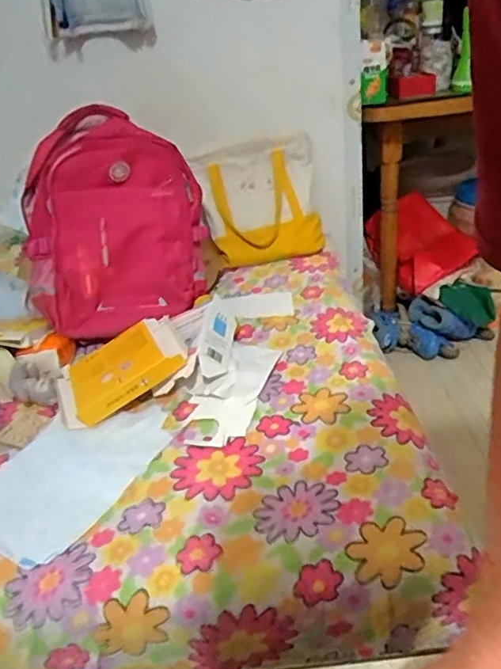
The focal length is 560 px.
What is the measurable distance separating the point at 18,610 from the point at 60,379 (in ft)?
1.55

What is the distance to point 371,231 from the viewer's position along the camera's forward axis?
1.91 metres

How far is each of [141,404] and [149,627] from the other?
0.39 metres

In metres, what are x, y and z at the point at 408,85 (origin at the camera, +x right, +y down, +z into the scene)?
(0.416, -0.653, 1.490)

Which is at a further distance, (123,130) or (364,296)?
(364,296)

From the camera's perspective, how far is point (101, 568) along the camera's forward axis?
29.07 inches

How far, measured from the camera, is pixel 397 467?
2.733 ft

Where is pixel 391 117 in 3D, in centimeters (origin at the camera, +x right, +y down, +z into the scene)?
(38.0, -58.4, 152.6)

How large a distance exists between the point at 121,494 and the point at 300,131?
103.1cm

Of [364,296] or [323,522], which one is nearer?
[323,522]

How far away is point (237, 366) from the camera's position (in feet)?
3.38

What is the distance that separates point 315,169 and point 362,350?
23.88 inches

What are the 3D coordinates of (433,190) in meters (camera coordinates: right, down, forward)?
(0.694, -0.547, 2.148)

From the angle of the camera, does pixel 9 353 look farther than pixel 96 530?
Yes

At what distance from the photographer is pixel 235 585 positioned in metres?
0.71

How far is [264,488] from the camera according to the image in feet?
2.71

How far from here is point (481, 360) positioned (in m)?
1.84

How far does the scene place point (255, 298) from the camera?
4.259 ft

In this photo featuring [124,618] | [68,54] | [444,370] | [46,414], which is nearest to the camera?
[124,618]

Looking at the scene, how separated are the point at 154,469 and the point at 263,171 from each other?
0.90 m

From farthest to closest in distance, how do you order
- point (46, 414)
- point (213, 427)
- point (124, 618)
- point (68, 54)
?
point (68, 54) → point (46, 414) → point (213, 427) → point (124, 618)

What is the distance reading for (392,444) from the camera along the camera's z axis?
0.87 m

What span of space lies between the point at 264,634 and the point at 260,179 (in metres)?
1.09
